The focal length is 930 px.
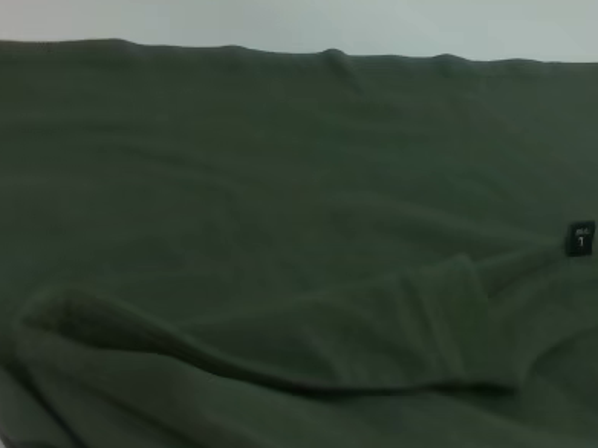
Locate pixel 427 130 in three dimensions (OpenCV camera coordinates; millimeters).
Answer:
(69, -50, 508)

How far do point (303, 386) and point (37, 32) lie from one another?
0.282 metres

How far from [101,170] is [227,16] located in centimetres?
22.5

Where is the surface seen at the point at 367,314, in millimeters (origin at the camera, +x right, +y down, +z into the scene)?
(25, 33, 342)

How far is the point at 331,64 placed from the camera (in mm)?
554

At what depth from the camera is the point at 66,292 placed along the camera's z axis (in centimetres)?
30.7

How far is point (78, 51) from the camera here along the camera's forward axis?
1.588 feet

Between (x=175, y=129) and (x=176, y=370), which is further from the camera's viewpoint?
(x=175, y=129)

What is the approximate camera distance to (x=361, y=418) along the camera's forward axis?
29.5cm

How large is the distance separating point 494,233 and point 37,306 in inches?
8.44

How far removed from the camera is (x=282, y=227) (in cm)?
38.5

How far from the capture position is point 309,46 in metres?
0.572

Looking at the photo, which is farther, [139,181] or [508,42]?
[508,42]

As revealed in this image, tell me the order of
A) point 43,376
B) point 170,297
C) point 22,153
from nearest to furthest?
point 43,376, point 170,297, point 22,153

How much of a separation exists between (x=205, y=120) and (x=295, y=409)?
0.202 metres

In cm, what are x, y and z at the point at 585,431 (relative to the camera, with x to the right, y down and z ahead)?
(9.8, 7.1, 31.9)

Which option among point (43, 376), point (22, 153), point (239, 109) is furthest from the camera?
point (239, 109)

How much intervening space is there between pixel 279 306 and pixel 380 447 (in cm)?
6.9

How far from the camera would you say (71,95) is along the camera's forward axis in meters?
0.440

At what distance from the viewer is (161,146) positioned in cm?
42.0

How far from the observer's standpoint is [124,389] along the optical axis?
0.269 metres

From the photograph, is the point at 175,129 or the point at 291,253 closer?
the point at 291,253

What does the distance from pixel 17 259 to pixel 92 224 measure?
0.038 meters
